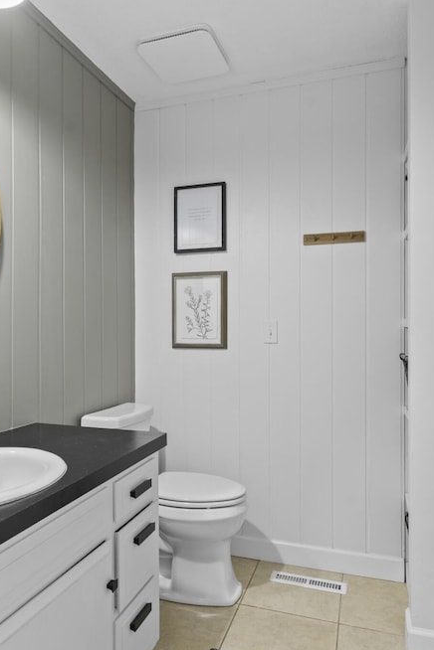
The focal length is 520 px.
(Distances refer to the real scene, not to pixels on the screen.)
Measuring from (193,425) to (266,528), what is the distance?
643 mm

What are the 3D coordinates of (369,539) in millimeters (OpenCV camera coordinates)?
(732, 1032, 2469)

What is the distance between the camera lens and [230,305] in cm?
270

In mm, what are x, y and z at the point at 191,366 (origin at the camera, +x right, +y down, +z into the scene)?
(-138, 224, 2759)

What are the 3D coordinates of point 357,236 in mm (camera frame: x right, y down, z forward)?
(669, -422, 2498)

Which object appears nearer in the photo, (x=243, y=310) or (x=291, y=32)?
(x=291, y=32)

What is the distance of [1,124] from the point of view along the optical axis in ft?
6.02

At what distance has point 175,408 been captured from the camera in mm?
2785

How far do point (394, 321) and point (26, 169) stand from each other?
68.2 inches

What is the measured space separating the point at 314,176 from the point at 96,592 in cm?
206

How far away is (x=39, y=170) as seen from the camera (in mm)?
2035

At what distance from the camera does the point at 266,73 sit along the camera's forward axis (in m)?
2.57

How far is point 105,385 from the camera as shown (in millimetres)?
2508

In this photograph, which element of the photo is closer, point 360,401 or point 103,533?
point 103,533

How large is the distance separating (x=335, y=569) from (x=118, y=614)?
4.60 ft

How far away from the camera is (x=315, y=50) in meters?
2.40

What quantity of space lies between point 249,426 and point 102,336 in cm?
88

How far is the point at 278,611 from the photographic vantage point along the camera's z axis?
7.03 feet

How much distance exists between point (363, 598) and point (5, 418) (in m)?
1.72

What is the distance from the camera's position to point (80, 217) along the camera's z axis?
7.60 feet

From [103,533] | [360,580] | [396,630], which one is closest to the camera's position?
[103,533]

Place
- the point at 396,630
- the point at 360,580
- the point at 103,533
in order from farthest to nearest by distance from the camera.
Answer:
the point at 360,580 → the point at 396,630 → the point at 103,533
